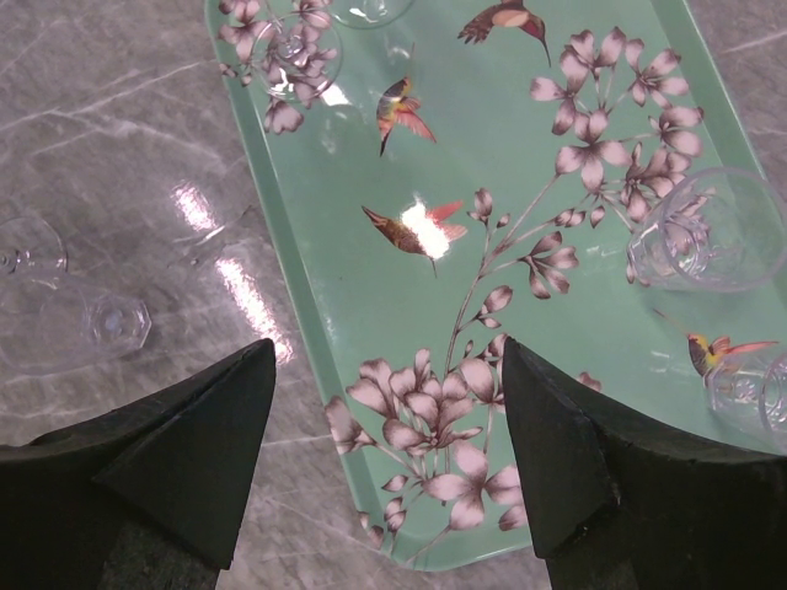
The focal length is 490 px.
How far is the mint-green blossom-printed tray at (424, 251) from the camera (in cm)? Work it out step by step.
True size: about 30.9 cm
Opposite edges: (292, 295), (754, 157)
Apparent size = sqrt((754 - 292)^2 + (295 - 157)^2) = 482 px
Depth = focal length * true size / apparent size = 490 * 30.9 / 482 = 31.4 cm
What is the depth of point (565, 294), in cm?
31.5
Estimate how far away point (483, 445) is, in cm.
31.3
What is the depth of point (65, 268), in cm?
36.3
